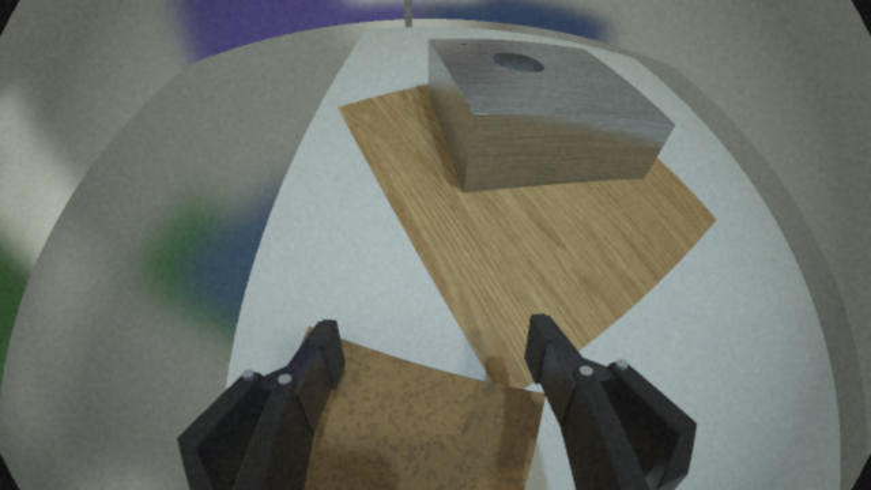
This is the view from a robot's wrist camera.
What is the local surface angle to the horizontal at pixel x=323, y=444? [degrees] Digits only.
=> 0
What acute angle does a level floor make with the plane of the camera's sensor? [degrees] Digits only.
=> 34
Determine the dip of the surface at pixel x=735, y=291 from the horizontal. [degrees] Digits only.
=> 0
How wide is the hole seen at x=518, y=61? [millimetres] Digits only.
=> 54
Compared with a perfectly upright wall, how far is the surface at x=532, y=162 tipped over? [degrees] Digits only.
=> 0
